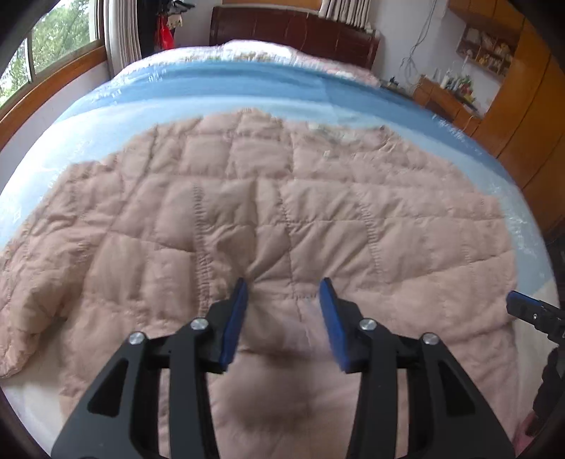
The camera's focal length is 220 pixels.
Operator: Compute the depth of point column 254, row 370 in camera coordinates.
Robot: 4.1 in
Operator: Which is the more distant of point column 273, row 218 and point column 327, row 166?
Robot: point column 327, row 166
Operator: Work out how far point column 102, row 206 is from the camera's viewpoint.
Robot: 5.4 in
